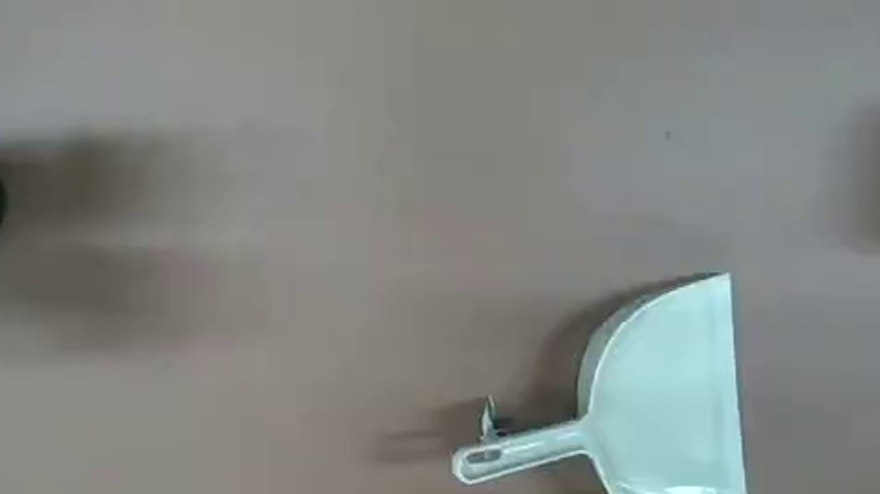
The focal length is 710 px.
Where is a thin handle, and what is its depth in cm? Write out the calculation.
Position in the image: (478, 463)
Opposite edges: (454, 470), (583, 435)
Apparent size = sqrt((583 - 454)**2 + (470 - 435)**2) = 134 px
Real size ~ 11.6 cm
Distance = focal length * real size / apparent size = 710 * 11.6 / 134 = 61.5 cm
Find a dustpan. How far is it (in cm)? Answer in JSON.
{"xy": [657, 430], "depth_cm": 67.2}
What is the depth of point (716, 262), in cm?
65.4
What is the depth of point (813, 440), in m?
0.682
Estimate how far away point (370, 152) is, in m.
0.633
